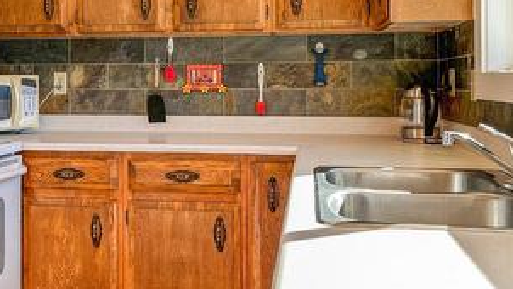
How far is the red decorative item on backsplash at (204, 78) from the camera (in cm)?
295.7
